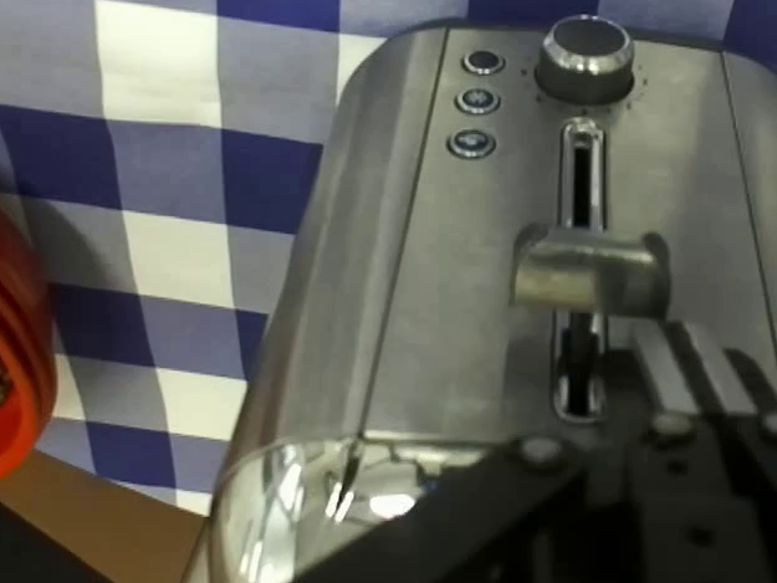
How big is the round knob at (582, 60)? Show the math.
Actual size ≈ 2.4 cm
Opposite edges: (540, 60), (632, 60)
Apparent size = 632 - 540 = 92 px
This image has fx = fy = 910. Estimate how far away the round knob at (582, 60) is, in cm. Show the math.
Distance = focal length * actual size / apparent size = 910 * 2.4 / 92 = 23.7 cm
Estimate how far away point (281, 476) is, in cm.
18.4
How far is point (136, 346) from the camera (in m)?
0.400
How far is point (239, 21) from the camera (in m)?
0.298
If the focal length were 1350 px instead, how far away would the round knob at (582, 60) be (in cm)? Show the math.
Distance = focal length * actual size / apparent size = 1350 * 2.4 / 92 = 35.2 cm
